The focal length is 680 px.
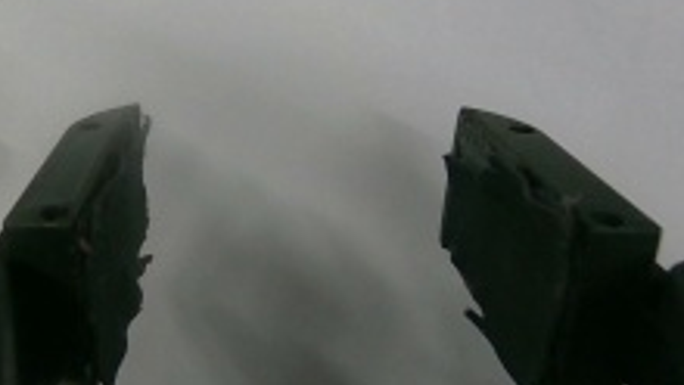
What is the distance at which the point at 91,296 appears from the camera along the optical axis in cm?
7.2

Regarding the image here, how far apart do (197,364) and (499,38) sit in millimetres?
97

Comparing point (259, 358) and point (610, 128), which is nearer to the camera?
point (259, 358)

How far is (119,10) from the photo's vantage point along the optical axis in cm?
14.3

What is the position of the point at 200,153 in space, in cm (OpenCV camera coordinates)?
(-2.9, -0.8, 13.3)

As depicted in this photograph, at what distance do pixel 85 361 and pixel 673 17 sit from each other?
15.7cm

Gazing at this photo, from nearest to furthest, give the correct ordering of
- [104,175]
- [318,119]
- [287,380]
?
[104,175], [287,380], [318,119]

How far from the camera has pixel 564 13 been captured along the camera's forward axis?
0.543ft

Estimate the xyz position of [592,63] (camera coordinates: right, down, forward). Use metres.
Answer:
(0.055, -0.030, 0.161)

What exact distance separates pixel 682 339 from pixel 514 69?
96mm

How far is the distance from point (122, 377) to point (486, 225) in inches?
2.58

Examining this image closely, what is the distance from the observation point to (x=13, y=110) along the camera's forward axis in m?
0.130

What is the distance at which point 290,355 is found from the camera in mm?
122

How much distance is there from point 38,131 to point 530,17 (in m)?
0.113

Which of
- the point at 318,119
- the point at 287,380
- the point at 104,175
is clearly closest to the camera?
the point at 104,175

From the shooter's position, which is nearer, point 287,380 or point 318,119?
point 287,380

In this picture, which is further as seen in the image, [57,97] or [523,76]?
[523,76]

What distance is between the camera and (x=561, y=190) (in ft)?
0.262

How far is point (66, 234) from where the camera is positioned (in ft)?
0.222

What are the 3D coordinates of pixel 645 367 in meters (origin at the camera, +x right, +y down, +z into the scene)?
(0.030, 0.018, 0.076)

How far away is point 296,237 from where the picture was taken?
0.130m

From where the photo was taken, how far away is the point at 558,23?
0.538 feet

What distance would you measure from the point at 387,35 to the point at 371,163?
3.2cm
